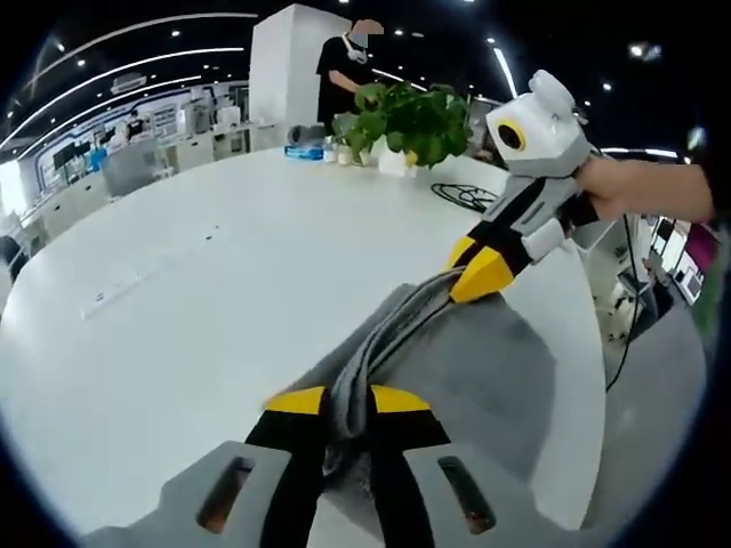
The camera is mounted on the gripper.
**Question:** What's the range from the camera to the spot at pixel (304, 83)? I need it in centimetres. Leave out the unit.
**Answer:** 224.3

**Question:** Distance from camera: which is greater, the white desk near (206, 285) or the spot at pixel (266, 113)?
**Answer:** spot at pixel (266, 113)

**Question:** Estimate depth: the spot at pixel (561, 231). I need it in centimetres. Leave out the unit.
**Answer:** 12.5

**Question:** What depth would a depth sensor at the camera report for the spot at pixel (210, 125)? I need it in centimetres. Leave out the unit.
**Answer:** 220.9

